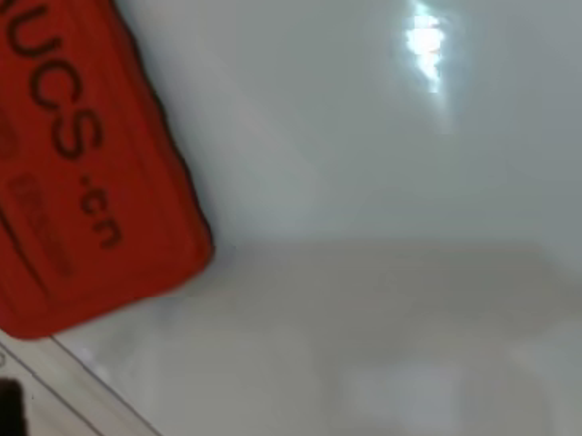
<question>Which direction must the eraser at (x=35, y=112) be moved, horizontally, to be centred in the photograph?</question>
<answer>Right</answer>
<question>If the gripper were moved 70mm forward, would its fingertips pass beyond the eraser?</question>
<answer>No</answer>
